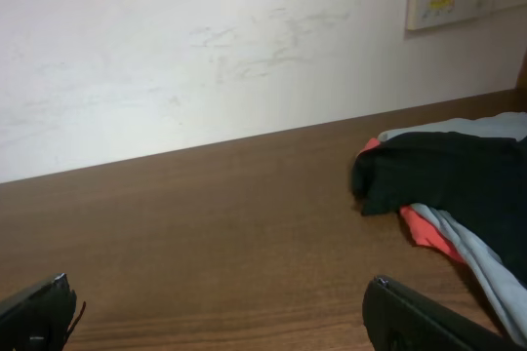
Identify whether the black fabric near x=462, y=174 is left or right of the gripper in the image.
right
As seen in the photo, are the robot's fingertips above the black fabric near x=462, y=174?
no
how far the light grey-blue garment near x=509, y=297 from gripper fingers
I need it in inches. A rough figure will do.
about 10in
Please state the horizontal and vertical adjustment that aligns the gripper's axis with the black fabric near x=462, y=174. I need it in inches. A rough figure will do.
right by 10in, then down by 3in
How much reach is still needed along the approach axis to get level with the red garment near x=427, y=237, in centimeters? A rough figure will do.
about 18cm
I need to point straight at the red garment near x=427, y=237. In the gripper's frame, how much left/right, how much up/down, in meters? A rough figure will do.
right by 0.20m, then down by 0.11m
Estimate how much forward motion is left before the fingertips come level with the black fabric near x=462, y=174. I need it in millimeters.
about 238mm
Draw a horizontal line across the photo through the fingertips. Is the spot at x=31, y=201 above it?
yes
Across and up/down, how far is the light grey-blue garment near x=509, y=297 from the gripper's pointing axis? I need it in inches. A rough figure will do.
right by 8in, then down by 4in
